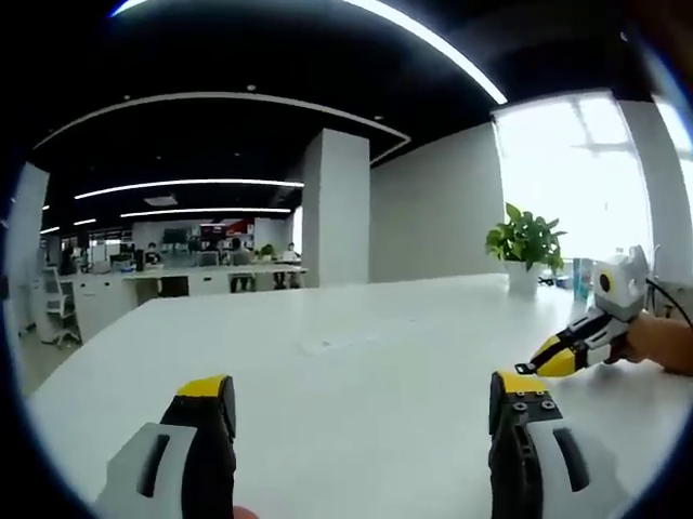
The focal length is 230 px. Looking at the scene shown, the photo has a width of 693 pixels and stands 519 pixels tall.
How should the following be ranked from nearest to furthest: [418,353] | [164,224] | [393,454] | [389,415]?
[393,454]
[389,415]
[418,353]
[164,224]

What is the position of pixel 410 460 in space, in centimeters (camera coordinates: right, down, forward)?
(3.9, 13.5, 12.0)

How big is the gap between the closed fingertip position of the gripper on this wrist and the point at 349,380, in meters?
0.141

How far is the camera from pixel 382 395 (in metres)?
0.212

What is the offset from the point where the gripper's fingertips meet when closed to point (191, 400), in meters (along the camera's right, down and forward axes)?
(-0.065, 0.002, -0.060)

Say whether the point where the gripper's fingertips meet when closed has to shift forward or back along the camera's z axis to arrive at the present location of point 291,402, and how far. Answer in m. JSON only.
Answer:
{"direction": "forward", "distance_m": 0.069}

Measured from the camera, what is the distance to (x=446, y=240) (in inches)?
106.00

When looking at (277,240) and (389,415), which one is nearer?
(389,415)

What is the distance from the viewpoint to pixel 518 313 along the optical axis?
1.562ft

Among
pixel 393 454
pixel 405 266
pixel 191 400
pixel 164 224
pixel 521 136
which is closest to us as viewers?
pixel 191 400

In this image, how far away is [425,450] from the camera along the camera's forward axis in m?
0.128

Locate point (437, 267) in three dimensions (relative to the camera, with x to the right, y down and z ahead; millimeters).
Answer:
(1040, -57, 2822)

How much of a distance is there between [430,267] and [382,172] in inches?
74.99

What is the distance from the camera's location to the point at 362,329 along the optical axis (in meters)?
0.427

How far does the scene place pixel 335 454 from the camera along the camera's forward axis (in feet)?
0.422

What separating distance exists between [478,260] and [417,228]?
3.409 ft

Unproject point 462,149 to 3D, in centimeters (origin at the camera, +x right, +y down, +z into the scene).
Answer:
(132.8, -153.6, 236.1)

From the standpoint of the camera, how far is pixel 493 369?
236 mm

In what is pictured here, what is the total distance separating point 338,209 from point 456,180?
151.6cm

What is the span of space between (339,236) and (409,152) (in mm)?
1802

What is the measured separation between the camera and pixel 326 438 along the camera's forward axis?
0.146 m

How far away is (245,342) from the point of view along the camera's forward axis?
0.338 meters

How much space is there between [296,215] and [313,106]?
9.342 ft

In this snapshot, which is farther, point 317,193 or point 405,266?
point 405,266

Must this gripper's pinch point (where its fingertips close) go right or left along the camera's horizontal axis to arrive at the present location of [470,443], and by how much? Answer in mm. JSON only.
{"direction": "right", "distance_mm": 91}

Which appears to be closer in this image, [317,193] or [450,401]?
[450,401]

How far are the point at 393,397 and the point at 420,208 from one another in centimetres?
312.7
